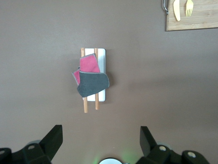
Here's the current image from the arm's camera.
The z-distance from the camera to the cloth @ [90, 78] is 477mm.
From the viewpoint of this photo, the spot at pixel [67, 126] is 667mm away.
In camera coordinates, the spot at pixel [21, 144] has a depth of 701mm.
From the lens, the tray @ [101, 56] is about 576mm away.
In camera coordinates, the spot at pixel [168, 136] has a depth of 660mm.
